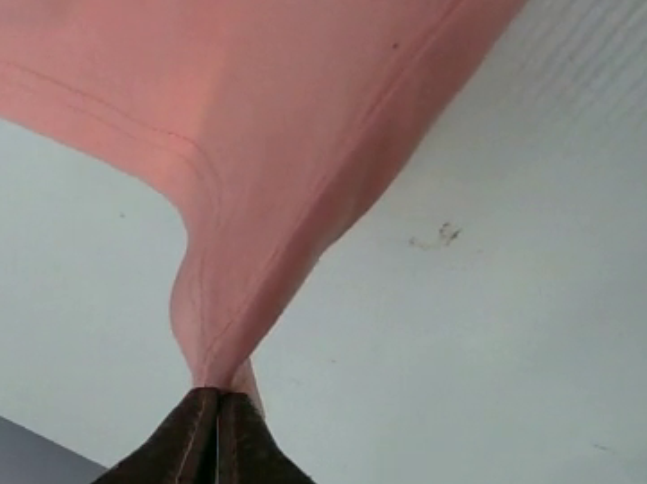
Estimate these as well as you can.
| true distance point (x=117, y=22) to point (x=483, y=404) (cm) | 19 |
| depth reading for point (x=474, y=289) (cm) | 24 |
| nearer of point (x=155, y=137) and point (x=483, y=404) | point (x=155, y=137) |
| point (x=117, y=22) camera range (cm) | 21 |
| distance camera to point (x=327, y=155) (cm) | 21 |
